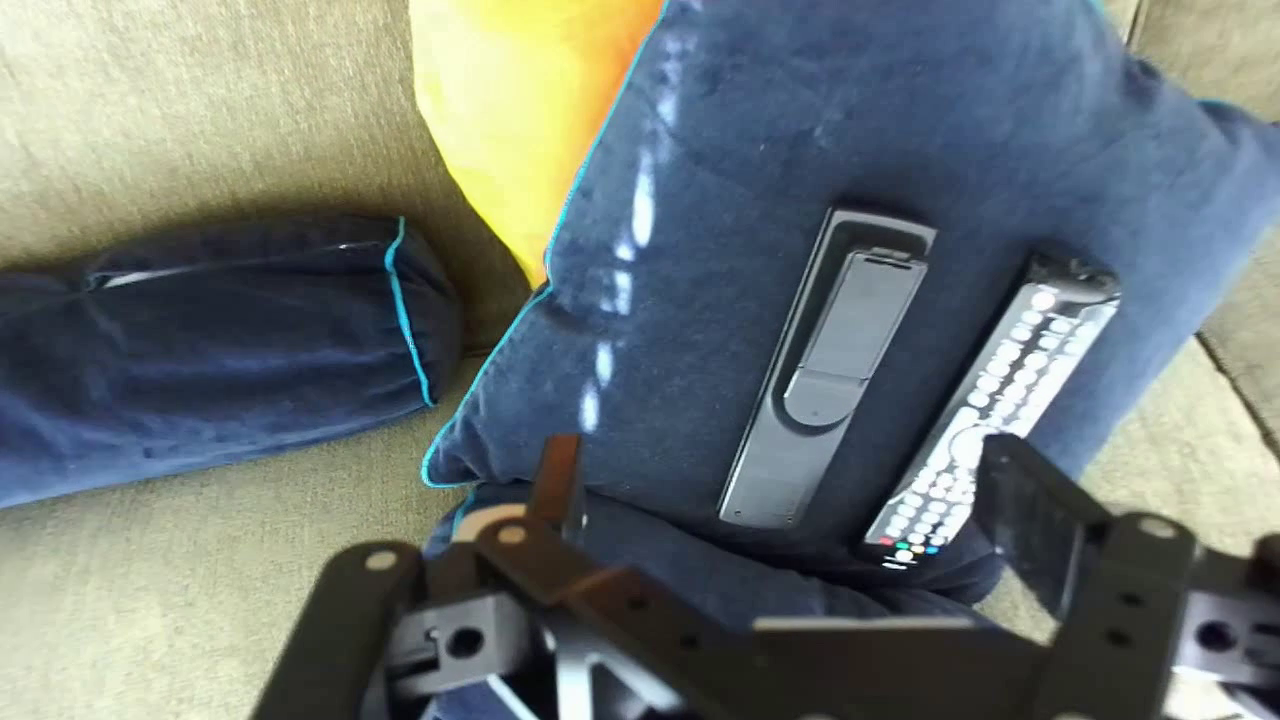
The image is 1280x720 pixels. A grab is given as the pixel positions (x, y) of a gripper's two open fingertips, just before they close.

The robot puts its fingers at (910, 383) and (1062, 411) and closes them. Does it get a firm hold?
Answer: Yes

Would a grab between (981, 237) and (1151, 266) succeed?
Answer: No

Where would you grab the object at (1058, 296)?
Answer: [[923, 351], [1083, 378]]

